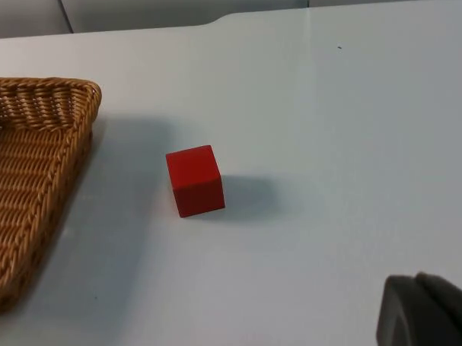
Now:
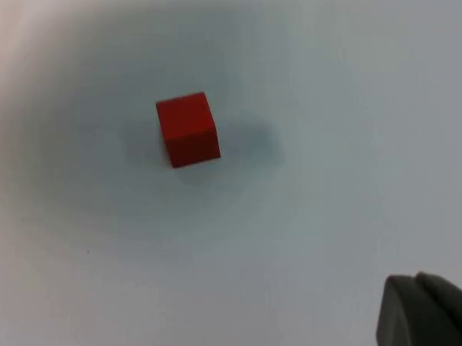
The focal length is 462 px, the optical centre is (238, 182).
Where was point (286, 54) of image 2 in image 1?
[286, 113]
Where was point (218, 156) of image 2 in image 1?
[223, 205]
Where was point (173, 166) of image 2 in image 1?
[181, 216]
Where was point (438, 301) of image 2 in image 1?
on the gripper
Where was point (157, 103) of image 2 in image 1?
[167, 155]
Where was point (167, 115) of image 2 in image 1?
[176, 166]
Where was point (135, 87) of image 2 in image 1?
[146, 144]
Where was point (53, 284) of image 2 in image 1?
[63, 329]
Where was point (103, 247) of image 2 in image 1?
[112, 293]
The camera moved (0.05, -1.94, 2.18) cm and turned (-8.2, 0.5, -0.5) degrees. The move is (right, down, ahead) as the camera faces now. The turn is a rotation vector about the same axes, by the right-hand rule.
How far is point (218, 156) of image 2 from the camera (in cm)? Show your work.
Match in image 1: (223, 205)
Lens distortion: small
Without the rotation = (223, 205) rotated by (8.2, -0.5, 0.5) degrees = (219, 139)
Disparity in y = 139 − 156 = -17 px
Pixels from centre = 139 − 182 = -43 px
Depth = (focal length × move down − pixels from centre × move ahead) ÷ disparity = (462 × (-1.94) − (-43) × 2.18) ÷ (-17) = (-896.28 − (-93.74)) ÷ (-17) = -802.54 ÷ (-17) = 47.2 cm
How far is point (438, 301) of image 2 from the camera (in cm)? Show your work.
Match in image 1: it moves with the camera, so can't triangulate
Depth by eye ≈ 10.2 cm
